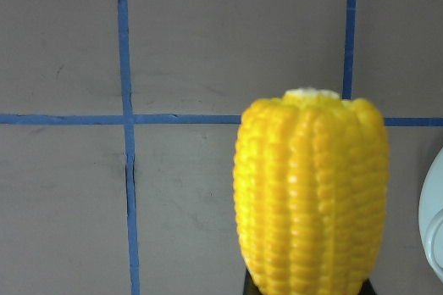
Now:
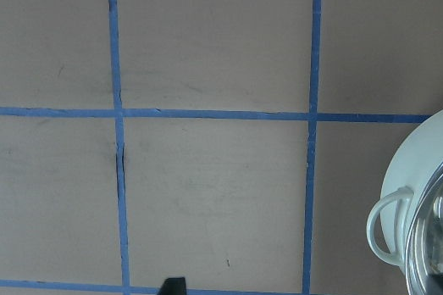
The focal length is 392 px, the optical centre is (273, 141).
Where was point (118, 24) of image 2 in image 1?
[128, 18]
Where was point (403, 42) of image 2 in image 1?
[440, 42]
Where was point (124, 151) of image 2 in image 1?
[134, 162]
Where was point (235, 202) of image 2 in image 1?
hidden
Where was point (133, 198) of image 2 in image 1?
[145, 215]
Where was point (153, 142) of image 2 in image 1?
[169, 152]
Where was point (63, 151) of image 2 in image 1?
[63, 164]
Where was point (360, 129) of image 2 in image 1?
[394, 133]
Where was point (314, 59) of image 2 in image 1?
[347, 59]
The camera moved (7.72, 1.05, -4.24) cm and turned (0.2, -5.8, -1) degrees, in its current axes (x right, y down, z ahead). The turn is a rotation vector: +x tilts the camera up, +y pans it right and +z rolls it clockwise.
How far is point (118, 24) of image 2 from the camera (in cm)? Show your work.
In image 1: (128, 18)
Lens distortion: small
Corrected for the turn = (128, 18) rotated by (-0.2, 5.8, 1) degrees = (174, 21)
Parallax in x = 174 - 118 = 56 px
Pixels from centre = 174 - 273 = -99 px
Depth = (focal length · move right - pixels from centre · move ahead) / parallax = (392 · 7.72 - (-99) · (-4.24)) / 56 = (3026.24 - 419.76) / 56 = 2606.48 / 56 = 46.5 cm
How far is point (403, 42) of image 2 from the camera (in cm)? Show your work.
In image 1: (440, 42)
Lens distortion: small
Corrected for the turn = (440, 42) rotated by (-0.2, 5.8, 1) degrees = (491, 42)
Parallax in x = 491 - 403 = 88 px
Pixels from centre = 491 - 273 = 218 px
Depth = (focal length · move right - pixels from centre · move ahead) / parallax = (392 · 7.72 - 218 · (-4.24)) / 88 = (3026.24 - (-924.32)) / 88 = 3950.56 / 88 = 44.9 cm
